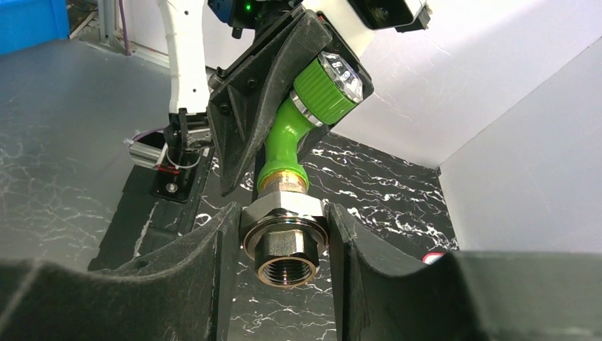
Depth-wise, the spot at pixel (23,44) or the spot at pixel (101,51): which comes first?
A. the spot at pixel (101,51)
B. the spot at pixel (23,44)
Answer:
B.
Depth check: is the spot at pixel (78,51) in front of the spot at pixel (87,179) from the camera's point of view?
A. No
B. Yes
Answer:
A.
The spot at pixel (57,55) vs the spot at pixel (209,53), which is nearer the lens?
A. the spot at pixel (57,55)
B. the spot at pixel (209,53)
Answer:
A.
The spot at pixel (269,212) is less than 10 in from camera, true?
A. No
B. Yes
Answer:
B.
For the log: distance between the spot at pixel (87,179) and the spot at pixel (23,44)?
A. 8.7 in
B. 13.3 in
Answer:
B.
